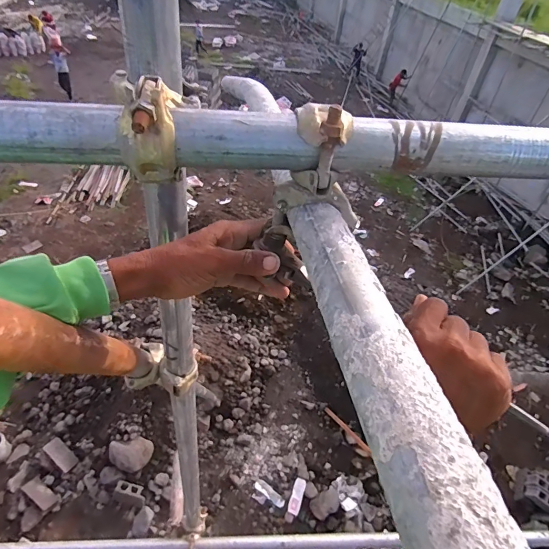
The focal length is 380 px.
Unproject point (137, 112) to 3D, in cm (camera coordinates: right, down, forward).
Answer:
(-10.1, -11.9, 28.0)

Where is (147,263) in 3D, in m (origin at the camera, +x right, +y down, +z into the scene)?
(-0.125, -0.011, 0.373)

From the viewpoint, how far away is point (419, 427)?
18.4cm

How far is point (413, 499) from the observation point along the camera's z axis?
0.547ft

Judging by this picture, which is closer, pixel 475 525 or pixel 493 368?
pixel 475 525

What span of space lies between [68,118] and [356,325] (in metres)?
0.271

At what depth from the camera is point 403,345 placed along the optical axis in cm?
22.5

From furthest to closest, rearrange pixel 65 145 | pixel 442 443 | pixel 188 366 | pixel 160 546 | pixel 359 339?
pixel 160 546 > pixel 188 366 > pixel 65 145 > pixel 359 339 > pixel 442 443

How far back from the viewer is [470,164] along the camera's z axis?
0.352m

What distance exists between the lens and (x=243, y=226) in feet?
1.371

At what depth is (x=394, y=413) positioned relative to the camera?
19.3 centimetres

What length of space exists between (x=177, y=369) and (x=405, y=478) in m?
0.563

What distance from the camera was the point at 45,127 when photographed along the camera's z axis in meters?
0.298

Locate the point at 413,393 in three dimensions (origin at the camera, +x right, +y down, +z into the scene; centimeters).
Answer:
(7.3, 6.2, 19.8)

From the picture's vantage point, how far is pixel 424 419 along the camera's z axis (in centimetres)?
18.6

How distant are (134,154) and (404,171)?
0.237 meters

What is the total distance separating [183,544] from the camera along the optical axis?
142.5 cm

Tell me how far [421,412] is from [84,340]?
31.5 cm

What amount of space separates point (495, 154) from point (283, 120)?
7.80 inches

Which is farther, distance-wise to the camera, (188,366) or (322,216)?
(188,366)

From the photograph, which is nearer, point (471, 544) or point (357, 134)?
point (471, 544)

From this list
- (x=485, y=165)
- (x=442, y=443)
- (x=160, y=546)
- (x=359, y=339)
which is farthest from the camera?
(x=160, y=546)

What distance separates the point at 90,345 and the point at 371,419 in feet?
0.975
